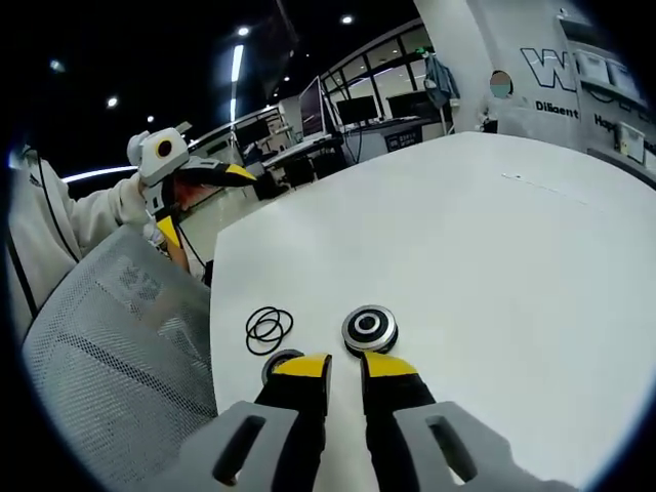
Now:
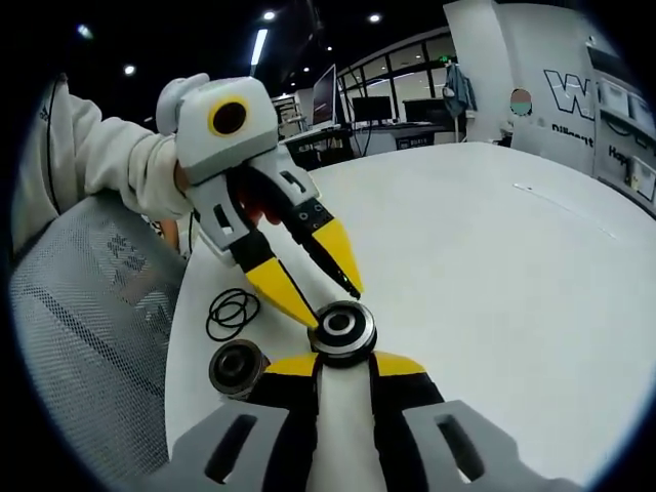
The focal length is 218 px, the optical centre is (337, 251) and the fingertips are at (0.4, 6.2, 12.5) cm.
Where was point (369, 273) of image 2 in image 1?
[382, 278]
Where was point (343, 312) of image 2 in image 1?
[370, 314]
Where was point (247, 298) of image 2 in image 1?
[280, 314]
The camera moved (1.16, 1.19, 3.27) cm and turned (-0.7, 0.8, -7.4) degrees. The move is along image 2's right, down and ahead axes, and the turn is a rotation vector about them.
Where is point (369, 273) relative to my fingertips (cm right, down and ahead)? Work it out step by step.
Same point in image 1: (382, 278)
Lens distortion: small
Corrected for the turn = (382, 278) rotated by (0.7, -0.8, 7.4) degrees = (375, 281)
Disparity in y = 281 - 273 = 8 px, too small to triangulate
Estimated depth ≈ 18.9 cm
Right of the camera = (x - centre x) · depth / focal length = (369 - 337) · 18.9 / 218 = 2.8 cm
Down from the camera = (y - centre y) · depth / focal length = (273 - 251) · 18.9 / 218 = 1.9 cm
From the fingertips = (right, down, depth) - fingertips = (2.8, 1.9, 18.9) - (0.4, 6.2, 12.5) = (2.4, -4.3, 6.4) cm
If I closed now, would that point be between the fingertips? no
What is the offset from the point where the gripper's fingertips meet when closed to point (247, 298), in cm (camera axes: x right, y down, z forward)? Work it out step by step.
Same point in image 1: (280, 314)
Lens distortion: too large to triangulate
Estimated depth ≈ 18.9 cm
Right of the camera ≈ -8.5 cm
Down from the camera ≈ 4.5 cm
From the fingertips = (right, down, depth) - fingertips = (-8.5, 4.5, 18.9) - (0.4, 6.2, 12.5) = (-8.9, -1.7, 6.4) cm
If I closed now, would that point be between the fingertips? no
